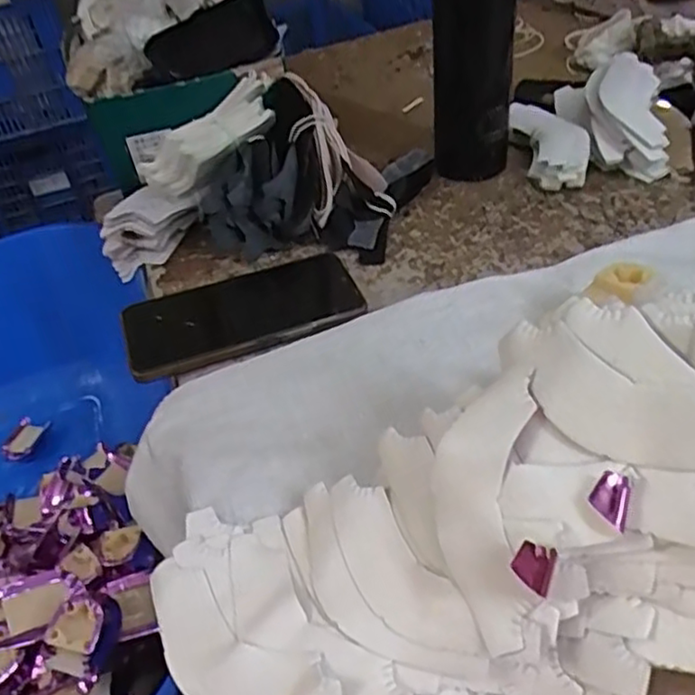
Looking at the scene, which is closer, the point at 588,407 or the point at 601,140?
the point at 588,407

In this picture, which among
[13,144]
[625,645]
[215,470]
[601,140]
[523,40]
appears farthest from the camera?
[13,144]

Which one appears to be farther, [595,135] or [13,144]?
[13,144]

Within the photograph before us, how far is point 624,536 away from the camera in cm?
25.3

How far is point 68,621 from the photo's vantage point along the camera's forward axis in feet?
1.308

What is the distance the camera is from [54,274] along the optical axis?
77.8cm

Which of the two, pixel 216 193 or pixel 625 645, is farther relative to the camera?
pixel 216 193

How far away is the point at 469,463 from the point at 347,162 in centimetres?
34.8

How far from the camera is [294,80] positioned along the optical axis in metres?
0.604

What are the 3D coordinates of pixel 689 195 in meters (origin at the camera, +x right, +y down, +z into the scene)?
(0.276, -0.123, 0.542)

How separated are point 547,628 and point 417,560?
60 millimetres

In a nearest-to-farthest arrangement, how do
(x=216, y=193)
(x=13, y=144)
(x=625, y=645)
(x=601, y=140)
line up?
(x=625, y=645) < (x=216, y=193) < (x=601, y=140) < (x=13, y=144)

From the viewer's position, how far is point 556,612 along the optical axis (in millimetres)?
261

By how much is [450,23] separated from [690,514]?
1.424ft

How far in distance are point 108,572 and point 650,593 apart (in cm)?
33.0

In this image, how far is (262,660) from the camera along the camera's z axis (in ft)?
0.953

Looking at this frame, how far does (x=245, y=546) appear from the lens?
0.337 metres

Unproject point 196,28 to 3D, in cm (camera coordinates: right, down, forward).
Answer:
(-13.6, -28.6, 60.1)

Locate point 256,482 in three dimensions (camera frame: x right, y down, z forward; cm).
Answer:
(-5.0, 7.4, 36.6)

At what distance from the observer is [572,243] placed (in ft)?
1.690

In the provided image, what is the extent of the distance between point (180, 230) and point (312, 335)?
192 millimetres

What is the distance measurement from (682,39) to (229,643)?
701 millimetres

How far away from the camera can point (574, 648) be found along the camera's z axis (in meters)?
0.268
